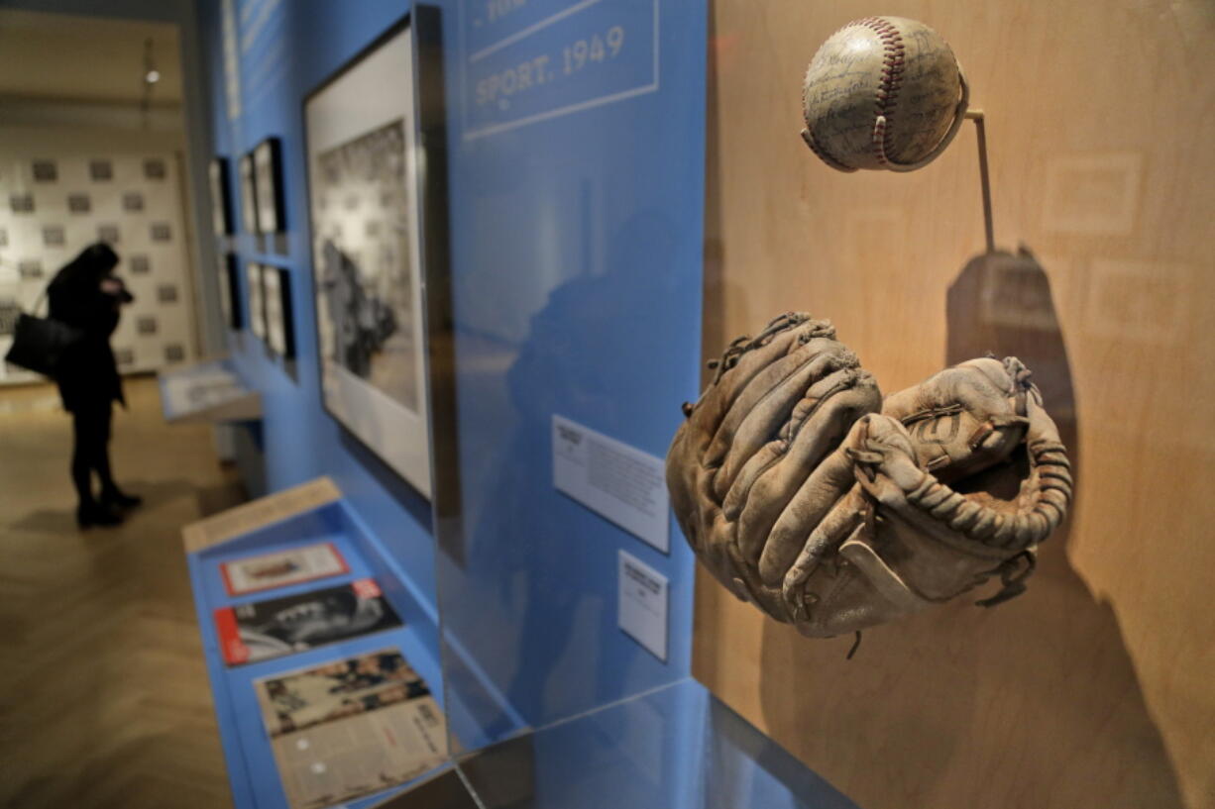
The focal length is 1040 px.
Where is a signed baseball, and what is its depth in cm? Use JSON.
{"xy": [882, 96], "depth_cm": 46.5}
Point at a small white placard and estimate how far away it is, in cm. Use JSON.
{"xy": [612, 480], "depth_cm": 86.8}
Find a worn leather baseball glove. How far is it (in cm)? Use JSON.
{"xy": [864, 480], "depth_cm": 45.8}
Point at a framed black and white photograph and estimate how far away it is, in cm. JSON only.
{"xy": [373, 252], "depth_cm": 146.1}
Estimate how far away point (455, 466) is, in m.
1.193
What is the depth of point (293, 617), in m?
1.511
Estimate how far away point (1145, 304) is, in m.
0.468
